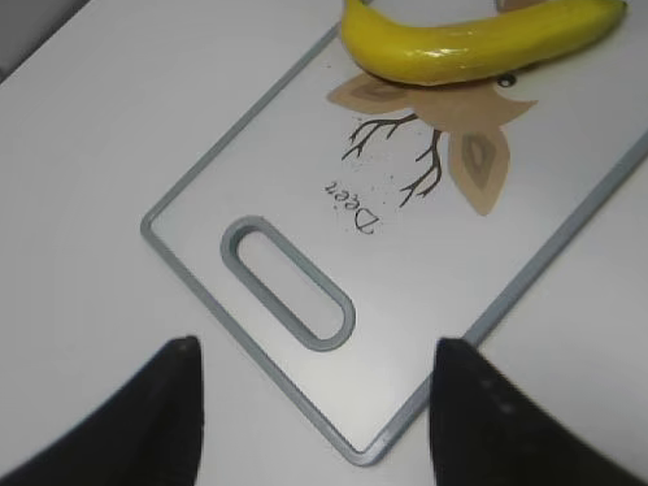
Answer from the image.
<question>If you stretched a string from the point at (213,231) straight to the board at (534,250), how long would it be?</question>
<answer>20.6 centimeters</answer>
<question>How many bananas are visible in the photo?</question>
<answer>There is one banana visible.</answer>
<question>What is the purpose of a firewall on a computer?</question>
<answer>A firewall monitors network traffic and blocks connections that are not permitted.</answer>
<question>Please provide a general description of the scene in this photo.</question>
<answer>A white board with grey edging and a cartoon deer printed on it lies on a pale surface. A yellow banana rests across the upper part of the board. Two dark, blurred gripper fingers are visible at the bottom of the view.</answer>
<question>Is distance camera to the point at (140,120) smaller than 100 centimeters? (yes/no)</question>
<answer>yes</answer>
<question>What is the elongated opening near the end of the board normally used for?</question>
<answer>Holding or hanging the board.</answer>
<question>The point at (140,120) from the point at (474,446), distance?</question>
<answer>44.1 centimeters</answer>
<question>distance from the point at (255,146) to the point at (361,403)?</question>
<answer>19.0 centimeters</answer>
